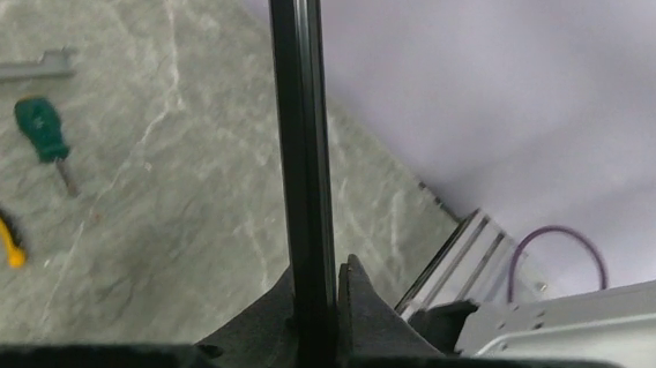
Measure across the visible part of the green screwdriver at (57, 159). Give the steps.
Physical size: about 9.6 cm
Edge pixels: (26, 97), (76, 195)
Size in the image = sqrt((76 - 26)^2 + (195 - 97)^2) = 110 px
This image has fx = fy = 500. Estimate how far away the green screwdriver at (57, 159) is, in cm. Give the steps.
Depth = focal length * physical size / size in the image = 500 * 9.6 / 110 = 43.6 cm
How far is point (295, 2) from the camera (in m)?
0.075
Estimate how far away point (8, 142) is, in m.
0.430
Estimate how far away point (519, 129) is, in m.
0.592
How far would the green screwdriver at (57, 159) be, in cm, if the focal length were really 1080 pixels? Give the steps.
Depth = focal length * physical size / size in the image = 1080 * 9.6 / 110 = 94.3 cm
